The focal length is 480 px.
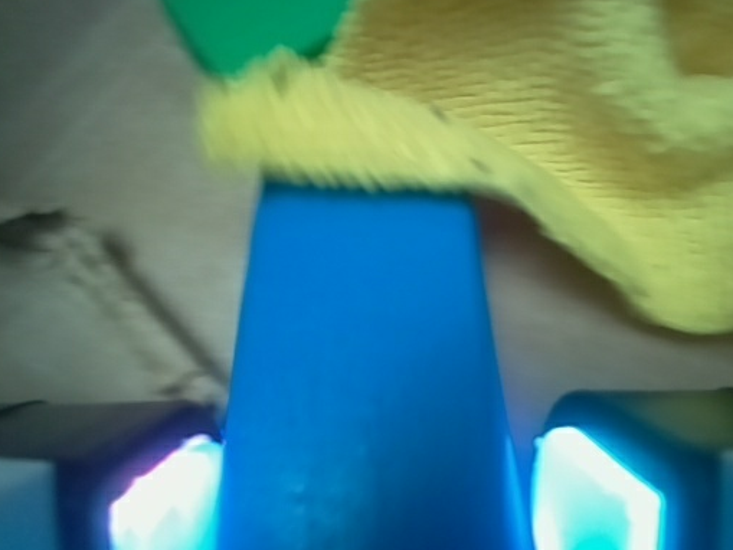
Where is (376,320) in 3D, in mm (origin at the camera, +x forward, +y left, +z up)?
(63, -1, -6)

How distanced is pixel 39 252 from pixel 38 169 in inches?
0.68

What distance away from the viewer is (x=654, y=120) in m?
0.064

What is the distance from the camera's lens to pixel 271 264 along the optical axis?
6.6 cm

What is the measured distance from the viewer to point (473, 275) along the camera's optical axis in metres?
0.065

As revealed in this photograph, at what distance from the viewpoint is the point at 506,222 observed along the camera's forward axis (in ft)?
0.250

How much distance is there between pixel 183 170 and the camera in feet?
0.267

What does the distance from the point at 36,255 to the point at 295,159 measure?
0.162ft

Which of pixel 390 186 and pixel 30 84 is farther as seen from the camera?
pixel 30 84

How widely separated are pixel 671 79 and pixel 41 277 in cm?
10.1

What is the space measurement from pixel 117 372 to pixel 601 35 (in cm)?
8.3

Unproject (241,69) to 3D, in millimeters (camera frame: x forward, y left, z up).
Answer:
(74, 20, 32)

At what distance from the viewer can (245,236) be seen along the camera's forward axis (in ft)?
0.254

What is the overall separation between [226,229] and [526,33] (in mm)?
54

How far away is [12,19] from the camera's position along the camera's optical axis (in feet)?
0.274

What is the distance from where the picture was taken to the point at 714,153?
0.064 metres

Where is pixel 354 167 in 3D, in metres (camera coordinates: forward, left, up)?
(0.061, 0.001, 0.014)

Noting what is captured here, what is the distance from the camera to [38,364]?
0.071 metres

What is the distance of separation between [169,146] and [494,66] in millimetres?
56

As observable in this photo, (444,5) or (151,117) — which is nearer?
(444,5)
